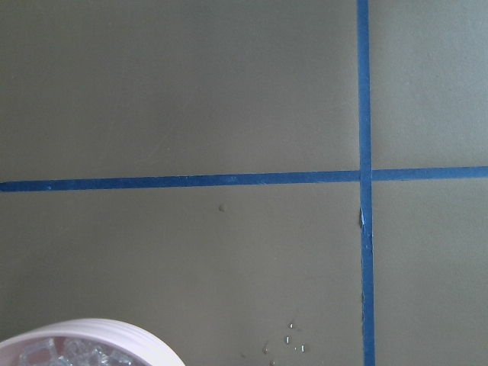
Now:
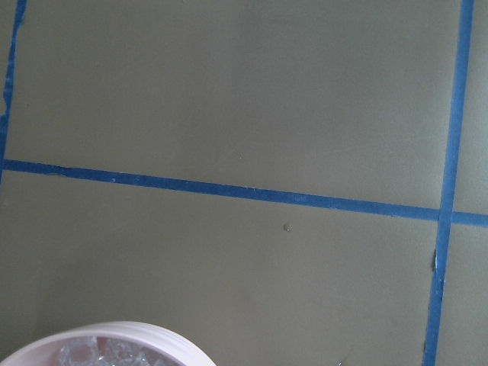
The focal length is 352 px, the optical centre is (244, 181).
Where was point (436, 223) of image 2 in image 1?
[358, 183]
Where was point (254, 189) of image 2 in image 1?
[186, 177]
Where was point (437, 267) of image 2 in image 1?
[364, 223]
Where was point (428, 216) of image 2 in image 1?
[351, 178]
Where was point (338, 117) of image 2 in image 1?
[255, 96]
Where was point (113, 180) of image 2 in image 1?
[49, 188]
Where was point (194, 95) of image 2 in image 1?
[114, 94]
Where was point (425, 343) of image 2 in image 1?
[362, 294]
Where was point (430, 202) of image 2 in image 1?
[350, 165]
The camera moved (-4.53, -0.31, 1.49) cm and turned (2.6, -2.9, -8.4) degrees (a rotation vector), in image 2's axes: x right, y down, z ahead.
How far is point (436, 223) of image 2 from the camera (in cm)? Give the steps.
Same point in image 1: (358, 183)
Lens distortion: small
With the camera's turn undone = (358, 183) rotated by (-2.6, 2.9, 8.4) degrees = (376, 217)
Parallax in x = 376 − 436 = -60 px
Pixels from centre = 376 − 244 = 132 px
Depth = (focal length × move right − pixels from centre × move ahead) ÷ parallax = (352 × (-4.53) − 132 × 1.49) ÷ (-60) = (-1594.56 − 196.68) ÷ (-60) = -1791.24 ÷ (-60) = 29.9 cm
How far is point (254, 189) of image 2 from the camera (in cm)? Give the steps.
Same point in image 1: (186, 177)
Lens distortion: small
With the camera's turn undone = (186, 177) rotated by (-2.6, 2.9, 8.4) degrees = (204, 186)
Parallax in x = 204 − 254 = -50 px
Pixels from centre = 204 − 244 = -40 px
Depth = (focal length × move right − pixels from centre × move ahead) ÷ parallax = (352 × (-4.53) − (-40) × 1.49) ÷ (-50) = (-1594.56 − (-59.6)) ÷ (-50) = -1534.96 ÷ (-50) = 30.7 cm
